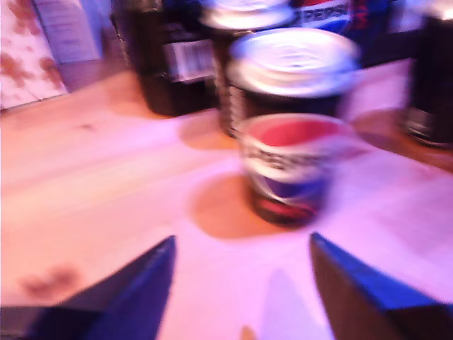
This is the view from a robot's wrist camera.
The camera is 180 mm above the table.
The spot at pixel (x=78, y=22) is 57 mm above the table.
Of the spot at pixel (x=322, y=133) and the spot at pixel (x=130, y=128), the spot at pixel (x=130, y=128) is lower.
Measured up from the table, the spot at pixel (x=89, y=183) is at 0 mm.
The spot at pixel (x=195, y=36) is 78 mm above the table.
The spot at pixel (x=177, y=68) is 53 mm above the table.
